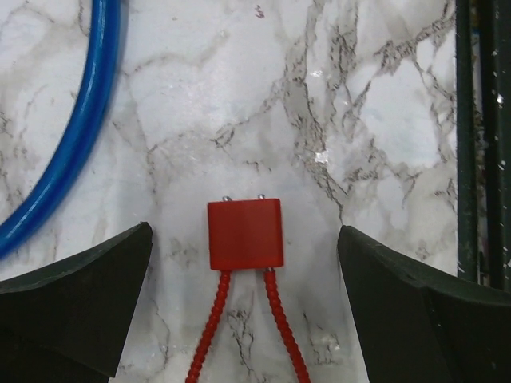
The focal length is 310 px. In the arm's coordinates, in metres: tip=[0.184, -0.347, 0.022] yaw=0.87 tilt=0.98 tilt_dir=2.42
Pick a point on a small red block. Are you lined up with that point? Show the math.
Small red block: pixel (245, 227)
Where the gripper would land if lowered vertically: (244, 234)
Gap right in the image ≈ 0.001 m
Gap up in the image ≈ 0.003 m
Image right, in the arm's axes = (cos(yaw), sin(yaw)) = (cos(0.87), sin(0.87)) = (0.645, 0.764)
Image up, in the arm's axes = (-sin(yaw), cos(yaw)) = (-0.764, 0.645)
Move = gap right × image right + gap up × image up = 0.001 × (0.645, 0.764) + 0.003 × (-0.764, 0.645) = (-0.002, 0.003) m
Goal = tip + move = (0.184, -0.347) + (-0.002, 0.003) = (0.182, -0.344) m
Length of the move = √((-0.002)² + 0.003²) = 0.004 m
Lined up (within 0.02 m)? 0.004 < 0.02, so yes
